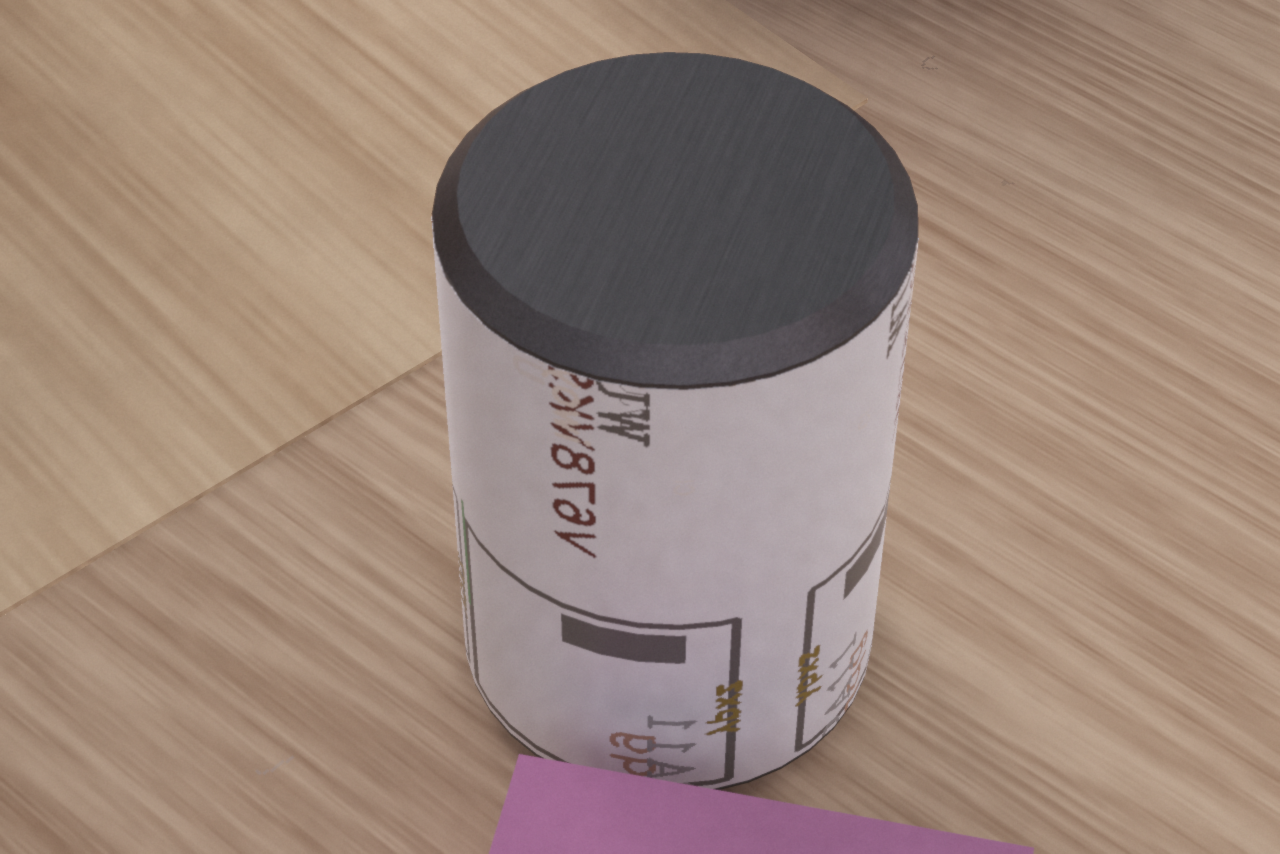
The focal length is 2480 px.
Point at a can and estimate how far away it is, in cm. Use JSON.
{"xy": [672, 409], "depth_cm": 35.6}
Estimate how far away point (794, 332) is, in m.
0.355
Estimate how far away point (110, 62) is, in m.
0.566
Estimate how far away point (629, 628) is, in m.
0.394
